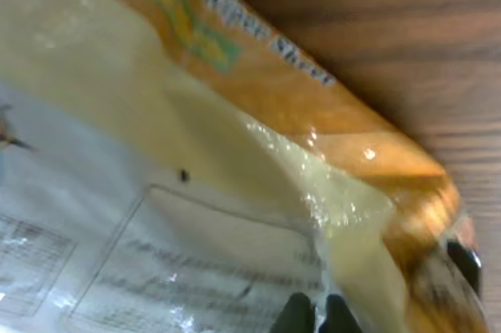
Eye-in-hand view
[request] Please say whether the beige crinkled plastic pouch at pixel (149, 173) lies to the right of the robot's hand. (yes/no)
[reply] no
